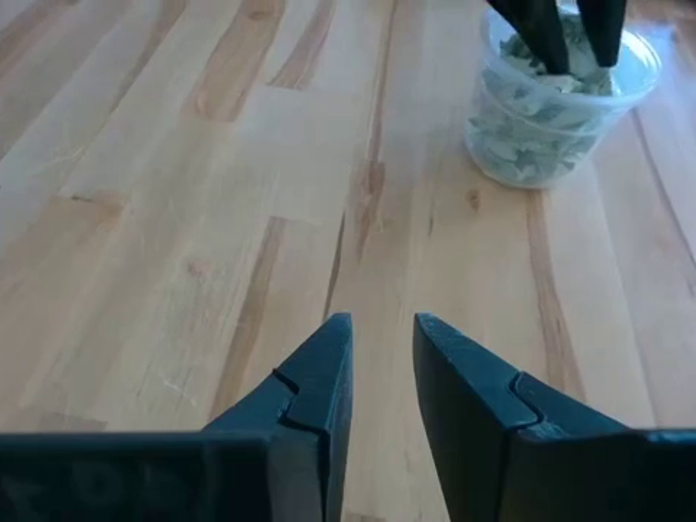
<question>how about pixel [224, 128], is it farther than 200 millimeters from the camera</question>
<answer>Yes.</answer>
<question>Estimate the true distance between pixel [573, 289] and pixel [139, 331]. (Unit: mm)</question>
<answer>242 millimeters.</answer>
<question>What's the depth to pixel [16, 421], in mm?</question>
<answer>208 millimeters.</answer>
<question>How far from the camera would you say pixel [403, 306] is, in mm?</question>
<answer>261 millimeters.</answer>
<question>Is the distance from the camera to pixel [453, 68] smaller than the distance from the camera to pixel [573, 289]?</question>
<answer>No.</answer>
<question>What's the distance to pixel [614, 357] from the camera position, in mm?</question>
<answer>254 millimeters.</answer>
<question>Can you tell how far pixel [139, 331] is from the camera, in mm?</question>
<answer>238 millimeters.</answer>
